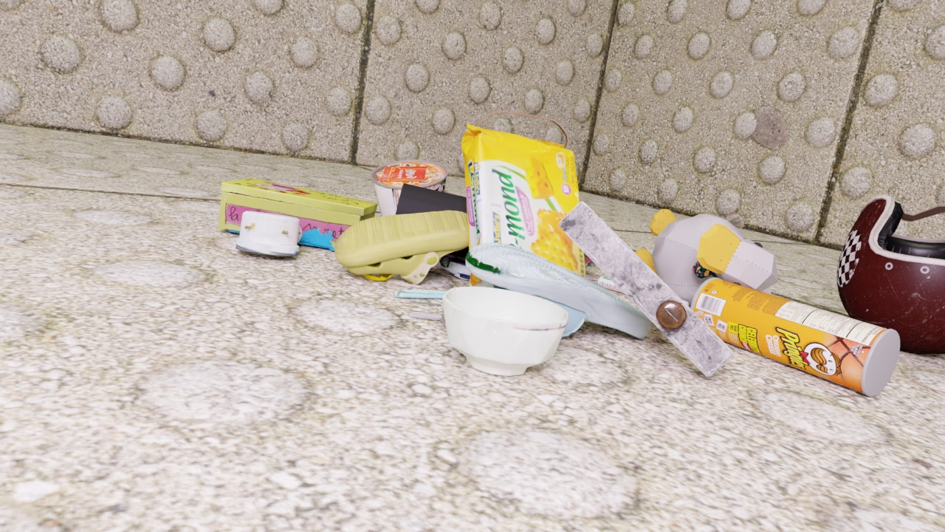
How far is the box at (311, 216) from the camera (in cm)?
106.6
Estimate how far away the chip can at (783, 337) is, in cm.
79.5
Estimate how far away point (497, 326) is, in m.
0.591
